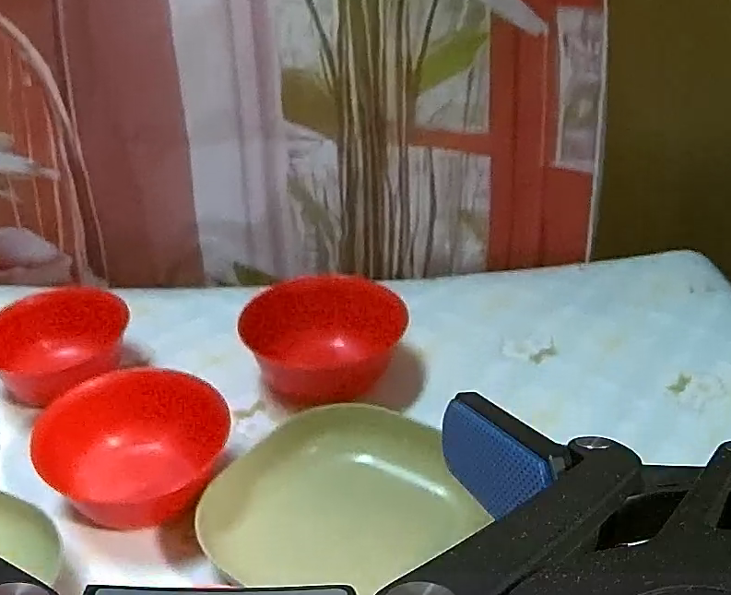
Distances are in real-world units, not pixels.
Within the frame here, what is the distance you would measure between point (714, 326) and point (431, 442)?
29.9cm

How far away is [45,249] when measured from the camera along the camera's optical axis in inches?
27.47

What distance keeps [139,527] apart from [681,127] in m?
0.610

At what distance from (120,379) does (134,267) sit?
319 mm

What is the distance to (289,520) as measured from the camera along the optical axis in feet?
1.254

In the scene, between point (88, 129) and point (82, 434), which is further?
point (88, 129)

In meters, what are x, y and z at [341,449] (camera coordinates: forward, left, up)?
(0.420, 0.013, -0.094)

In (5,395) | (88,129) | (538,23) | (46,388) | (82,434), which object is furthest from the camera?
(88,129)

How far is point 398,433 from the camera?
415 mm

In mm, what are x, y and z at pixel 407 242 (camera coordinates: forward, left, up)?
(681, -42, 54)

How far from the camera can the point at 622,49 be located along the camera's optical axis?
0.584m

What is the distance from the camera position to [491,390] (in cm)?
49.0

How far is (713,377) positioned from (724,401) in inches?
1.17

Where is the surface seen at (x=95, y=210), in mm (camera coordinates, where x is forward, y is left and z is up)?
(676, 280, 89)

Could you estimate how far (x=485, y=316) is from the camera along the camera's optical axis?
57.7cm

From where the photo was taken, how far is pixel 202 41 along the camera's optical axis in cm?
58.3

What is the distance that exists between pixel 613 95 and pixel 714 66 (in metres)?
0.137

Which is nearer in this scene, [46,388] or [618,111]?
[46,388]

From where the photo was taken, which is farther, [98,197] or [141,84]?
[98,197]

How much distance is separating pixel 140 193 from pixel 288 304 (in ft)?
0.807

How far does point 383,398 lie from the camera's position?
0.485 meters

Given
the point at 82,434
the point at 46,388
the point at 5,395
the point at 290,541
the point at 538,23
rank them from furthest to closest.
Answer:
the point at 538,23 → the point at 5,395 → the point at 46,388 → the point at 82,434 → the point at 290,541

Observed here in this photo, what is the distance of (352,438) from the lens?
423 millimetres
